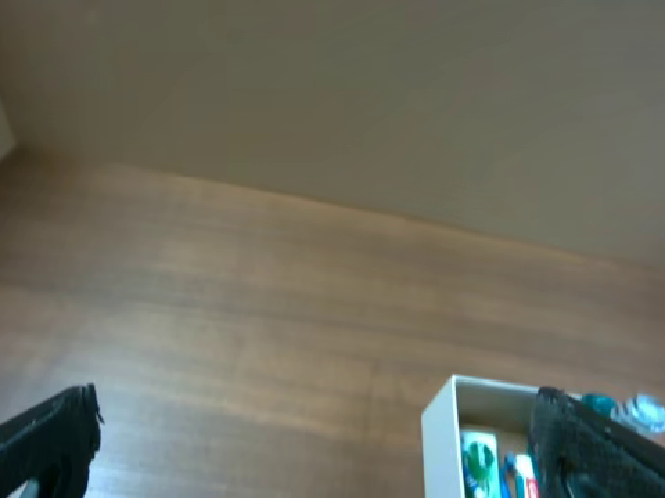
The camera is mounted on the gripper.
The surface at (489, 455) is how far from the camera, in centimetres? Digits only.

48.3

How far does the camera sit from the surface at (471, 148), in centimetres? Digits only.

65.4

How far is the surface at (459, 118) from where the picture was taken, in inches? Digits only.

24.5

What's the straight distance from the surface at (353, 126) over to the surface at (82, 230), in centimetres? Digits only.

42.3

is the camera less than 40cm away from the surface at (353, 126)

No

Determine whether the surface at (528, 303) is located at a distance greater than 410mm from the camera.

Yes

